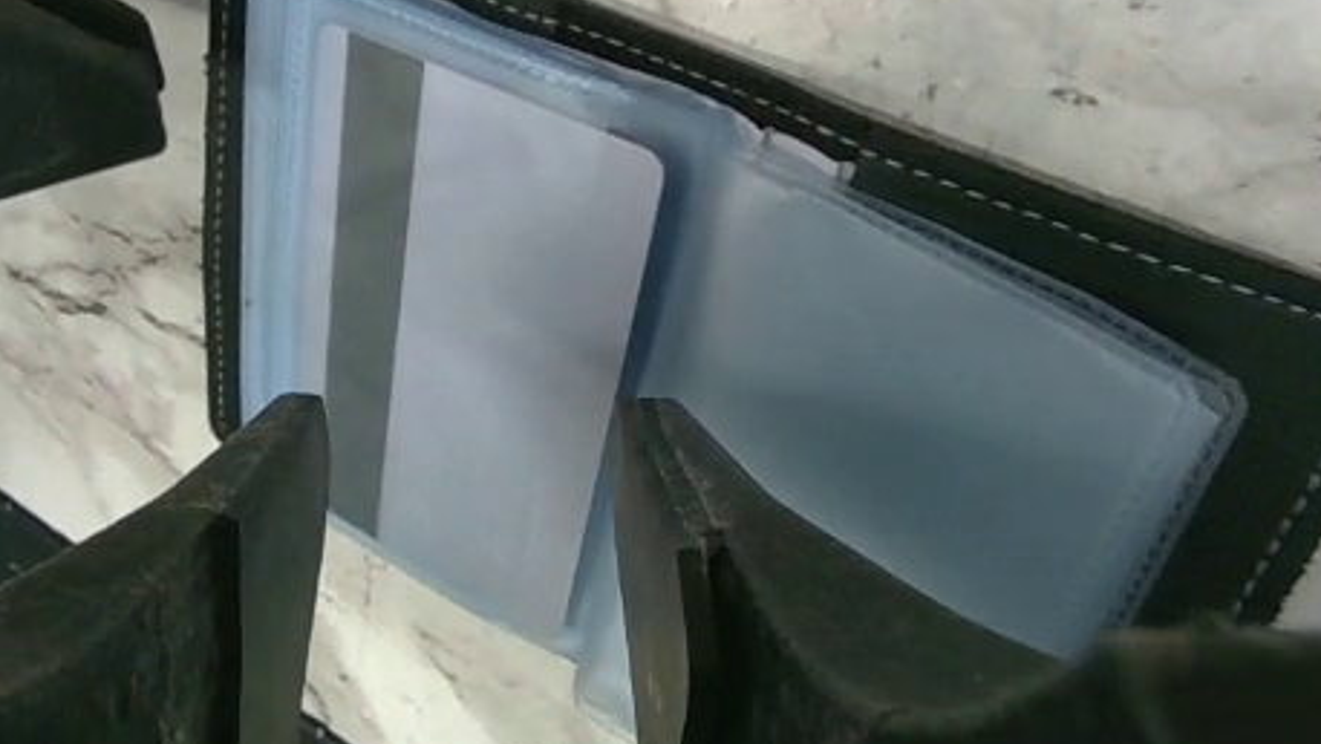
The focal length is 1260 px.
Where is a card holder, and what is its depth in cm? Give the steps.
Position in the image: (552, 214)
Edges: (208, 204), (1274, 614)
Span in pixels = sqrt((1274 - 208)^2 + (614 - 204)^2) = 1142 px
Physical span ≈ 15.9 cm
Depth = focal length * physical span / span in pixels = 1260 * 15.9 / 1142 = 17.5 cm
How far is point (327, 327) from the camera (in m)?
0.194
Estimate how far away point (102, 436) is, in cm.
26.2
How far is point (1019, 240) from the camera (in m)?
0.137
